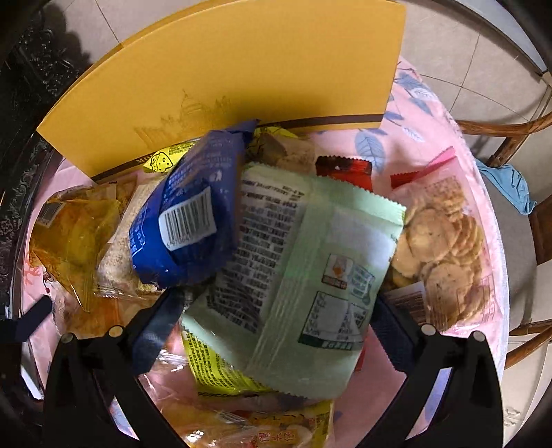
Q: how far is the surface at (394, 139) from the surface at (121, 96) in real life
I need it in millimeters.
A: Approximately 199 millimeters
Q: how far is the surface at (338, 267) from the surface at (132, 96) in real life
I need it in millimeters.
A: Approximately 147 millimeters
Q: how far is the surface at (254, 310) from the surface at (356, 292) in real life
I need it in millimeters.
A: Approximately 42 millimeters
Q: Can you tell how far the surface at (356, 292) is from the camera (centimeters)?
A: Approximately 8.0 centimeters
